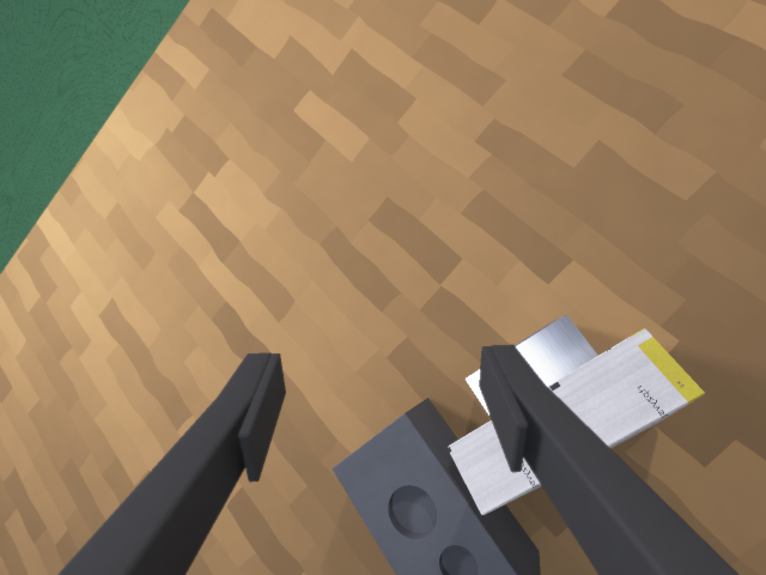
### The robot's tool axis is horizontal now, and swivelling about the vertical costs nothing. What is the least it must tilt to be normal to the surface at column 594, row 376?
approximately 74 degrees

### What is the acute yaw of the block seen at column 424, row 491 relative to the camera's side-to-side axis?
approximately 52 degrees

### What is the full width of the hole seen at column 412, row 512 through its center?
approximately 0.031 metres

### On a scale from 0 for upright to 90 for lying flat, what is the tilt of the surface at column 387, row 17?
approximately 90 degrees

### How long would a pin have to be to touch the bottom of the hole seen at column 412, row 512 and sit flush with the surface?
approximately 0.008 metres

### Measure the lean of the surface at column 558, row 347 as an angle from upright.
approximately 90 degrees

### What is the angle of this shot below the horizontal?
approximately 70 degrees

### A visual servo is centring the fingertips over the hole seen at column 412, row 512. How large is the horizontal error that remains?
approximately 0.101 metres

